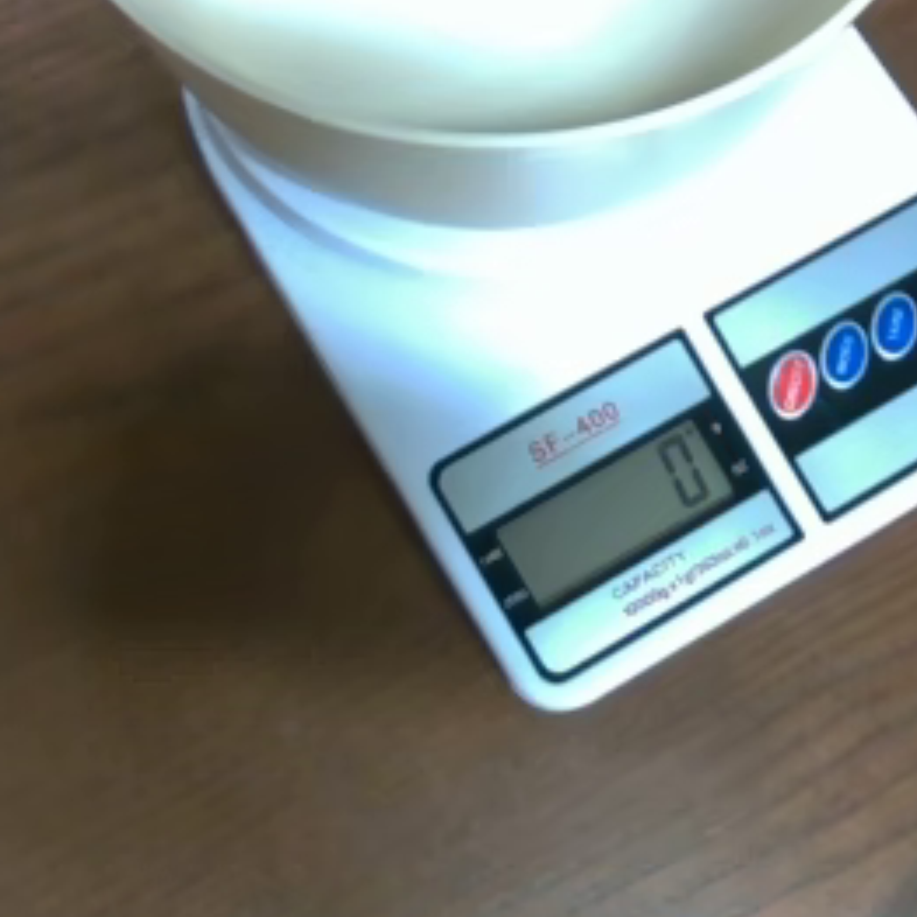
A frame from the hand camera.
1. will need to grip the display located at (656, 491), how wide is it
A rough figure will do.
2 cm.
2. What's the end-to-end length of the display located at (656, 491)?
1) 5 cm
2) 9 cm
1
